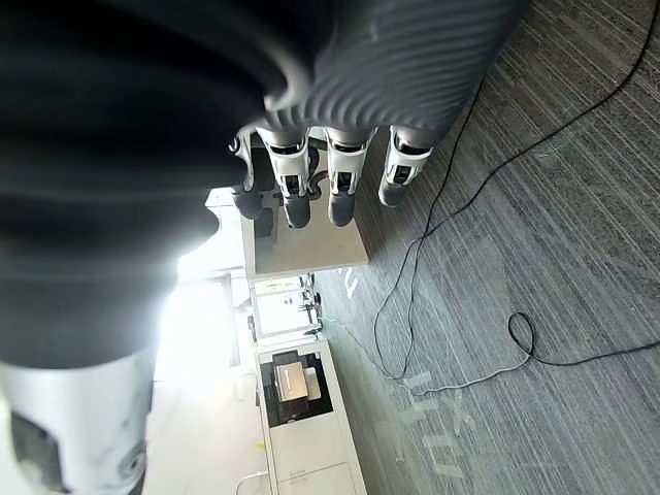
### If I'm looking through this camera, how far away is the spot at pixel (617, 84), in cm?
67.9

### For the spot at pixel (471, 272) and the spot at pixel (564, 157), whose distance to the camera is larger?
spot at pixel (471, 272)

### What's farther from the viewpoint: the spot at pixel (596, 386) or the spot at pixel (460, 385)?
spot at pixel (460, 385)

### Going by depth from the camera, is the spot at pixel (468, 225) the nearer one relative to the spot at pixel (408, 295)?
Yes.

